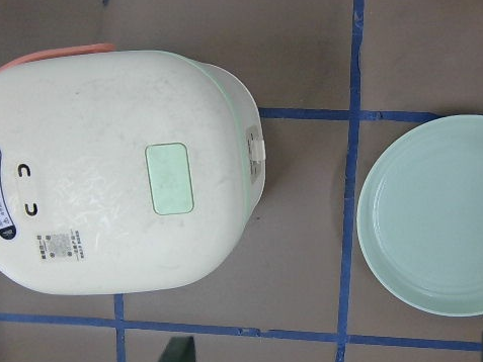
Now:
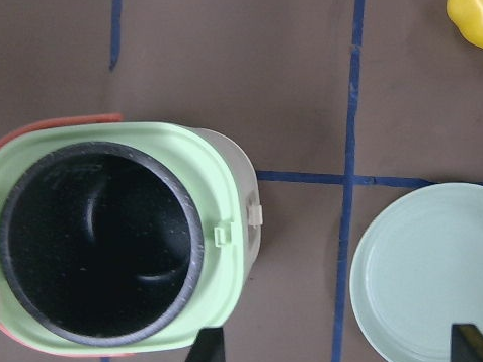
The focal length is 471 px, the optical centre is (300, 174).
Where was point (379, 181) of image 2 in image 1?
[385, 116]
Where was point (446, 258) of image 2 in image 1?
[455, 193]
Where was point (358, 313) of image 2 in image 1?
[366, 250]
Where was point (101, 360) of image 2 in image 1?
[114, 298]
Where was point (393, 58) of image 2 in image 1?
out of view
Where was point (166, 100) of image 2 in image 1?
[163, 36]
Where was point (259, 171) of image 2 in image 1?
[262, 108]
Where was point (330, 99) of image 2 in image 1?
[334, 30]
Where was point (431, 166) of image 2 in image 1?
[441, 99]
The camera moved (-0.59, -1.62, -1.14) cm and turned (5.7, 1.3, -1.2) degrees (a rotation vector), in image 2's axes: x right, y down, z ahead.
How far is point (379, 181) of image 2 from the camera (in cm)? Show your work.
Match in image 1: (385, 116)
Lens distortion: small
Without the rotation = (385, 116) rotated by (-5.7, -1.3, 1.2) degrees = (374, 165)
Shift in y = 165 - 181 = -16 px
Pixels from centre = 165 - 174 = -9 px
Depth = (focal length × move down - pixels from centre × move ahead) / shift = (471 × (-1.62) - (-9) × (-1.14)) / (-16) = (-763.02 - 10.26) / (-16) = -773.28 / (-16) = 48.3 cm
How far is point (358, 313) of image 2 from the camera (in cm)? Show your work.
Match in image 1: (366, 250)
Lens distortion: small
Without the rotation = (366, 250) rotated by (-5.7, -1.3, 1.2) degrees = (354, 300)
Shift in y = 300 - 313 = -13 px
Pixels from centre = 300 - 174 = 126 px
Depth = (focal length × move down - pixels from centre × move ahead) / shift = (471 × (-1.62) - 126 × (-1.14)) / (-13) = (-763.02 - (-143.64)) / (-13) = -619.38 / (-13) = 47.6 cm
